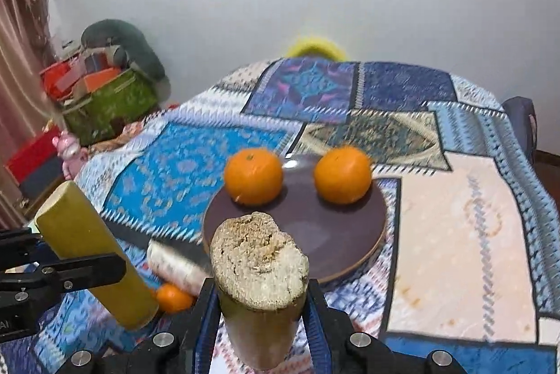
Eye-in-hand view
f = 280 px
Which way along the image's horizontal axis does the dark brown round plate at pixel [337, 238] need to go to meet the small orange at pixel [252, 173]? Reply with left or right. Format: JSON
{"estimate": "left"}
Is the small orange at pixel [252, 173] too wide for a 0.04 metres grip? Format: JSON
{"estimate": true}
